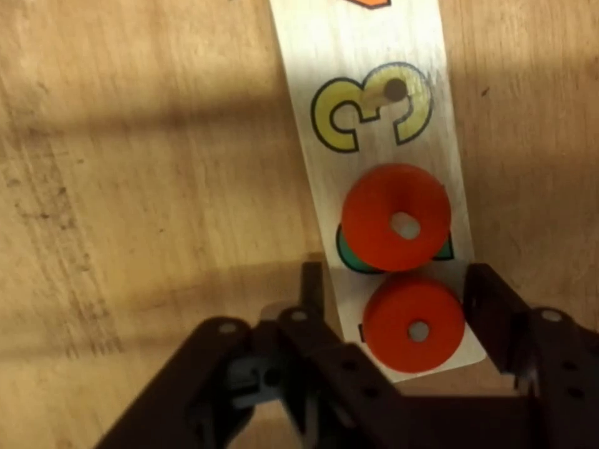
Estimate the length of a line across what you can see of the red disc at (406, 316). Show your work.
Actual size: about 3.5 cm
Edges: (378, 288), (448, 358)
Apparent size = sqrt((448 - 378)^2 + (358 - 288)^2) = 99 px
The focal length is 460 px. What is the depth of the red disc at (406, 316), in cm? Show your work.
Distance = focal length * actual size / apparent size = 460 * 3.5 / 99 = 16.3 cm
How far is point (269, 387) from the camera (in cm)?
11.7
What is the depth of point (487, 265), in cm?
15.6
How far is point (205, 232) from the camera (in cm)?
17.1
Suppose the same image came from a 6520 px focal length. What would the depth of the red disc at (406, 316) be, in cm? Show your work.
Distance = focal length * actual size / apparent size = 6520 * 3.5 / 99 = 230.5 cm
